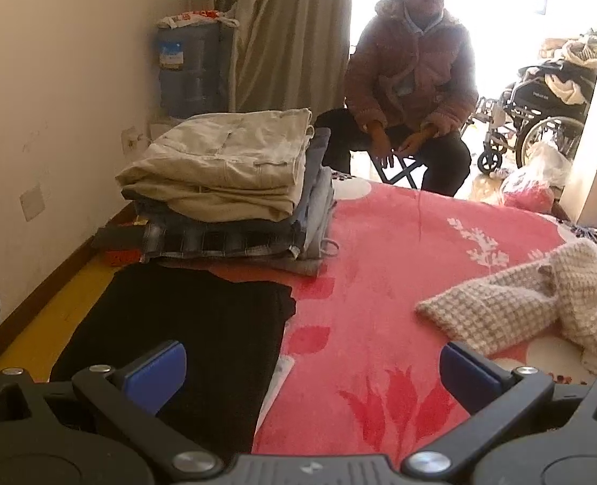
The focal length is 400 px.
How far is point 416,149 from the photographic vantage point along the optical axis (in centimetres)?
140.0

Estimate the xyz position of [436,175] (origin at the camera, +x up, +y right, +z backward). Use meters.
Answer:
(0.242, 0.486, -1.346)

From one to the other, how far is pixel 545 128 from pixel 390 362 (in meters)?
1.88

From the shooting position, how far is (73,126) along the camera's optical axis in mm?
1204

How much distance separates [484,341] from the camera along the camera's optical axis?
0.46 meters

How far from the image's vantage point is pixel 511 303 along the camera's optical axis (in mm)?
480

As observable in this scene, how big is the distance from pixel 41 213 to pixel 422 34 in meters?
1.46

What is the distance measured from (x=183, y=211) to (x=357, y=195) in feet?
1.18

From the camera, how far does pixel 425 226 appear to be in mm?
699

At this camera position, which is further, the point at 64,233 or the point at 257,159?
the point at 64,233

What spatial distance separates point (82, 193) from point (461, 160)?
4.448 feet

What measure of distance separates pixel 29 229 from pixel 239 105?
113.1cm

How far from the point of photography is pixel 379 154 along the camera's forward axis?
151.2 centimetres

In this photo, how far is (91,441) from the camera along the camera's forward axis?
5.8 cm

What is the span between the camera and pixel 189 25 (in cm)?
146.3

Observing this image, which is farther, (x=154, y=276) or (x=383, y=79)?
(x=383, y=79)

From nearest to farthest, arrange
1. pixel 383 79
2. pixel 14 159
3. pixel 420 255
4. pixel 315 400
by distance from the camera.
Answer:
pixel 315 400
pixel 420 255
pixel 14 159
pixel 383 79

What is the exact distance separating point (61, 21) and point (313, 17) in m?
1.02

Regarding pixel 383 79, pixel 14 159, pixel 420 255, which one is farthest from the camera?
pixel 383 79

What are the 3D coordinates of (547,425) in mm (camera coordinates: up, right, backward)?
(-44, 60, -76)

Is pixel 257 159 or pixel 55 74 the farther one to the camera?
pixel 55 74

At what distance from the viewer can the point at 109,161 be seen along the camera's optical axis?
142.8cm

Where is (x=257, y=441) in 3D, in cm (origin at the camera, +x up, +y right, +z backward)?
(-19.4, -4.2, -35.7)
